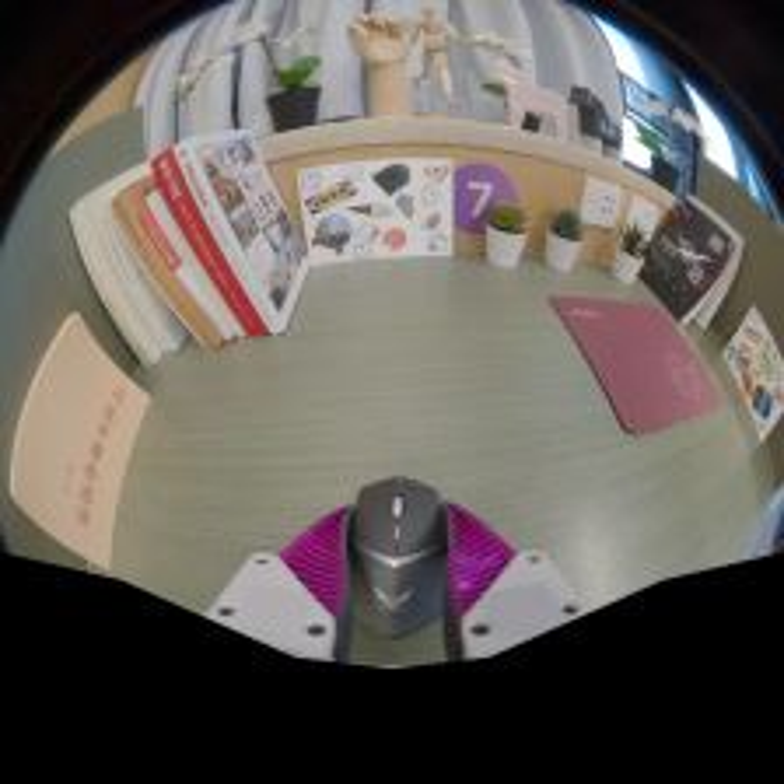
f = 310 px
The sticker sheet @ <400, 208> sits 37.0 cm from the camera.
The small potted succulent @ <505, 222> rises 9.2 cm from the tabletop.
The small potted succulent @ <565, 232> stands 9.2 cm high.
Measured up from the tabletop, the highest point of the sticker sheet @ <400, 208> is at 13.8 cm.
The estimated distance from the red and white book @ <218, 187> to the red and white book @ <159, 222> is 6.9 cm.
